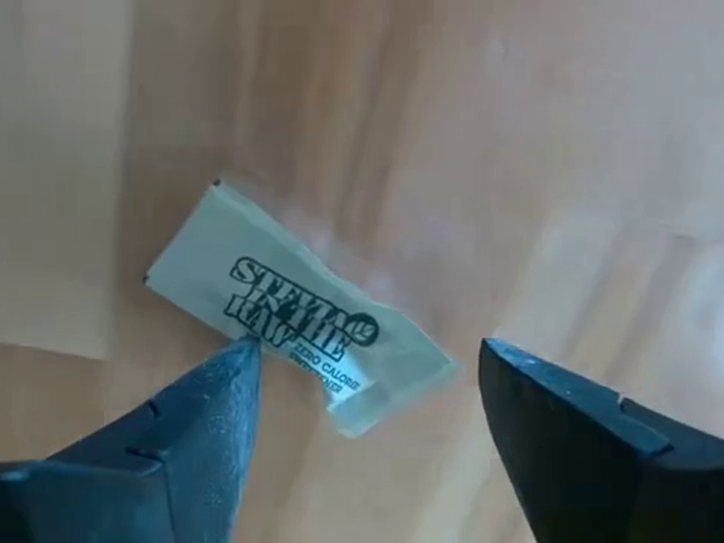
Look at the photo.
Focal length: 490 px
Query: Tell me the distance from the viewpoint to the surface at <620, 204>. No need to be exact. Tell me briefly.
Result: Somewhere near 11 centimetres.
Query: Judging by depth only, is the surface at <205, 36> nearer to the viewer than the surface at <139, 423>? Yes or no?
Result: no
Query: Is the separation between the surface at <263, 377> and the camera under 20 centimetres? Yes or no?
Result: yes
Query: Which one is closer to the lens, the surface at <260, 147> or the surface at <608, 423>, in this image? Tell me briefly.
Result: Looks like the surface at <608, 423>.
